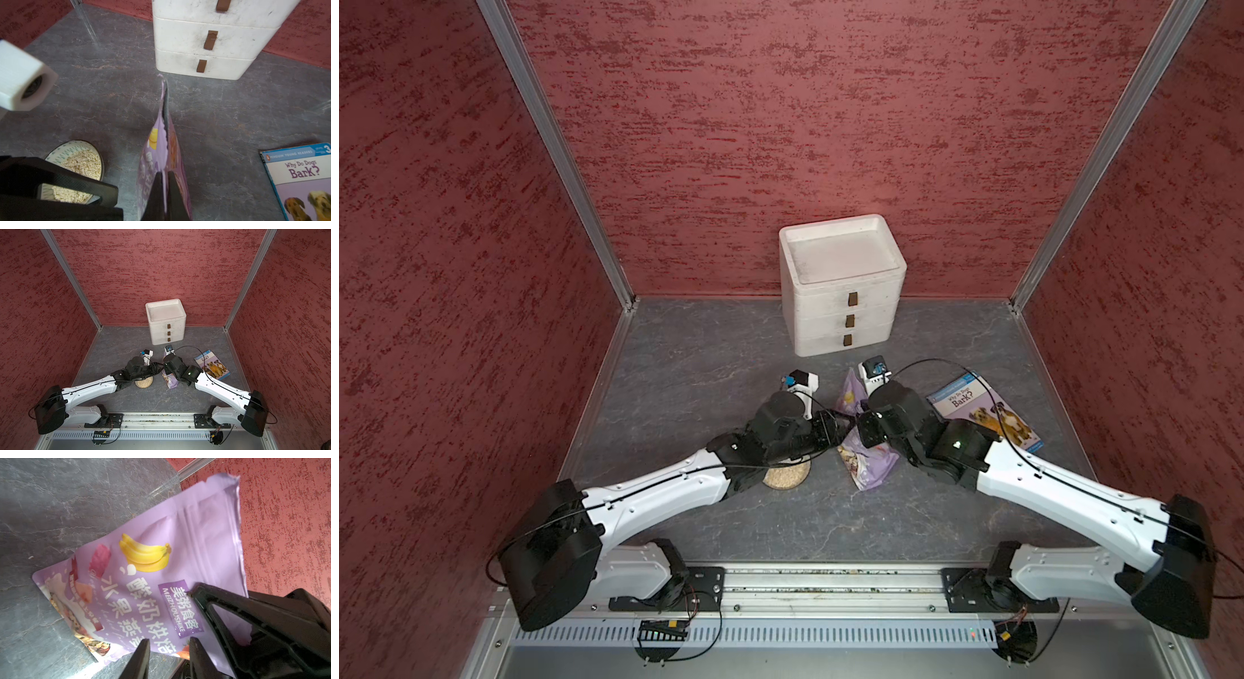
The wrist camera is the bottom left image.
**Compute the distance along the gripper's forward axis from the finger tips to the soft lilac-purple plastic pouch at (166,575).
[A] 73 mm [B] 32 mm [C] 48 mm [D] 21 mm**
[B] 32 mm

